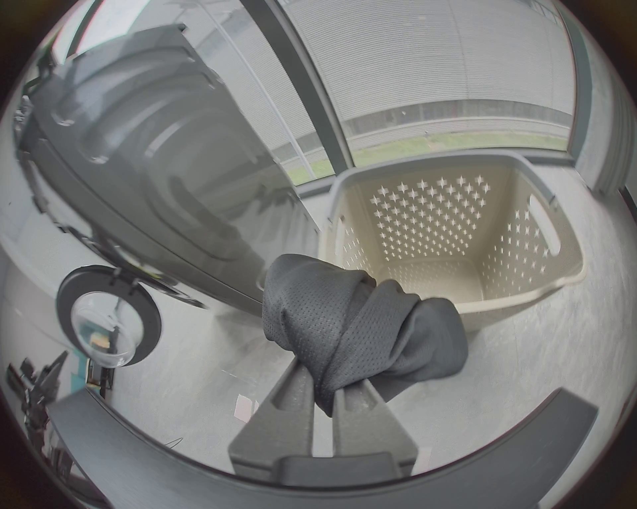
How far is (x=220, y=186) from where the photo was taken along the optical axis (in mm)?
275

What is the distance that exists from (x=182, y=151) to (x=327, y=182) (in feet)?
2.463

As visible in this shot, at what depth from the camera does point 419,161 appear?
258mm

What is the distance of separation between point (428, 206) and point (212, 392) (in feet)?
3.323

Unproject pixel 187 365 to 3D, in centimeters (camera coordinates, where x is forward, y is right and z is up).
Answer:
(67.7, -70.2, -59.5)

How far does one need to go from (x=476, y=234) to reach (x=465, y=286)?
0.530ft

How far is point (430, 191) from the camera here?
0.966 feet

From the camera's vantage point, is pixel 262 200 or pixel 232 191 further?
pixel 262 200

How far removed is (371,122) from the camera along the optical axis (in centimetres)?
62.0

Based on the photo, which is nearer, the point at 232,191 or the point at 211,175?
the point at 211,175

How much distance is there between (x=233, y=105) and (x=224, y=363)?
2.928 feet

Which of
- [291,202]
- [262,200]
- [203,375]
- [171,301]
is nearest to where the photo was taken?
[262,200]

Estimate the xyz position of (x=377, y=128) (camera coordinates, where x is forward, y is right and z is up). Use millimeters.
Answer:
(638, 259, 562)

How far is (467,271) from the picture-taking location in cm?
41.5

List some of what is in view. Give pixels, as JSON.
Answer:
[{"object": "mesh garment", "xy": [359, 325]}, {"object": "basket", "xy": [560, 278]}]

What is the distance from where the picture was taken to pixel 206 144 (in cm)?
24.3

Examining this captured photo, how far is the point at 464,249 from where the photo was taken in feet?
1.271

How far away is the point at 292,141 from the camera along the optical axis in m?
0.715
